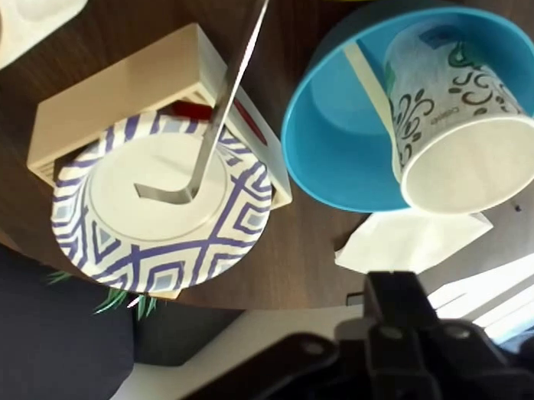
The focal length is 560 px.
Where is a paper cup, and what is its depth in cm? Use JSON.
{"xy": [453, 110], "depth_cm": 31.6}
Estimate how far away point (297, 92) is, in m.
0.339
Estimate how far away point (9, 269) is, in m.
1.380
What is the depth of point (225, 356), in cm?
171.0
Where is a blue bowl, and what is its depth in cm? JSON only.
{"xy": [330, 147], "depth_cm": 44.0}
